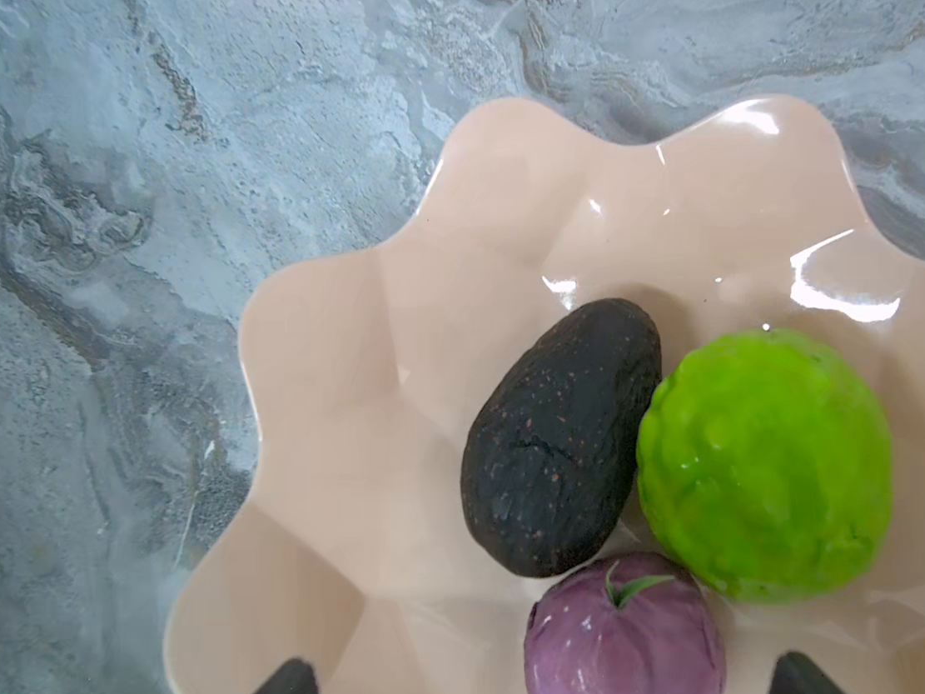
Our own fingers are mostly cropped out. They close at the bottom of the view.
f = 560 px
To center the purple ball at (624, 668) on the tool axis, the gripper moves 2.0cm right and 4.2cm down.
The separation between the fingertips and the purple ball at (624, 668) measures 5.9cm.
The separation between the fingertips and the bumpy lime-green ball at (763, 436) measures 7.8cm.
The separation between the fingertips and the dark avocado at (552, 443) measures 8.0cm.
